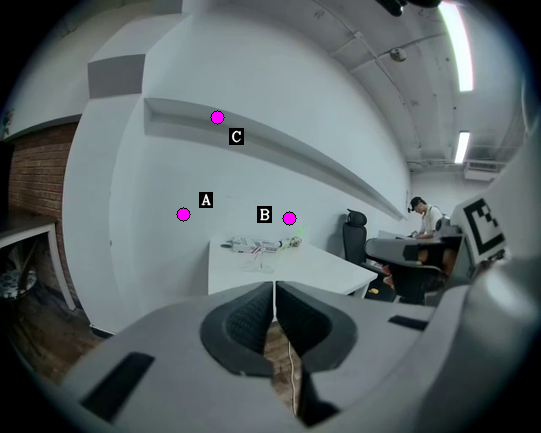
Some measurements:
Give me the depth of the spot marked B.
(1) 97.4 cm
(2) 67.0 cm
(1)
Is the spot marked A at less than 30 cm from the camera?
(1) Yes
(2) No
(2)
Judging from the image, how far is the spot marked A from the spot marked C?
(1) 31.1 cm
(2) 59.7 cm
(2)
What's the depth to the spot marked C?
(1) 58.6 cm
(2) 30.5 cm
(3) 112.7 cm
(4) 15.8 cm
(1)
